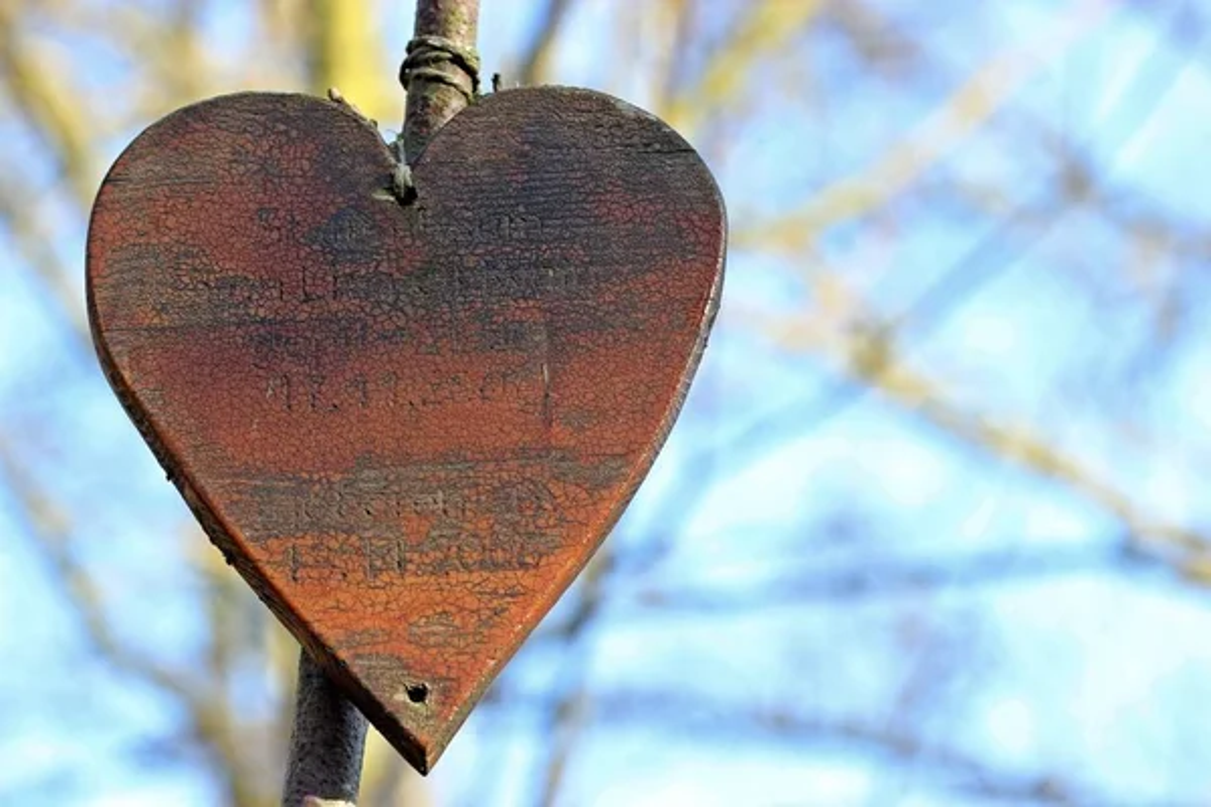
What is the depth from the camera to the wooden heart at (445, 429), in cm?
133.6
